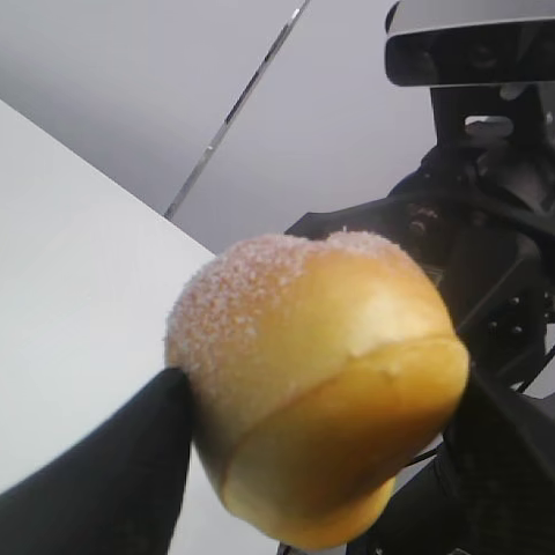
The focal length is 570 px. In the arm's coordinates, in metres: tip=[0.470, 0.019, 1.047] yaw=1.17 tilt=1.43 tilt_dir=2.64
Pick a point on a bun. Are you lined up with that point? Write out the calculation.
Bun: pixel (312, 370)
Spot straight below the gripper: below the picture
Error right in the picture ~ -0.019 m
Error up in the picture ~ -0.020 m (as if seen from straight overhead; perspective puts the point's pixel above the landing spot)
Picture right, in the arm's axes = (cos(yaw), sin(yaw)) = (cos(1.17), sin(1.17)) = (0.390, 0.921)
Picture up, in the arm's axes = (-sin(yaw), cos(yaw)) = (-0.921, 0.390)
Move = error right * picture right + error up * picture up = -0.019 * (0.390, 0.921) + (-0.020) * (-0.921, 0.390) = (0.011, -0.025) m
Goal = tip + move = (0.470, 0.019) + (0.011, -0.025) = (0.481, -0.006) m
Distance to move = sqrt(0.011**2 + (-0.025)**2) = 0.027 m
Lined up (within 0.02 m)? 0.027 >= 0.02, so no
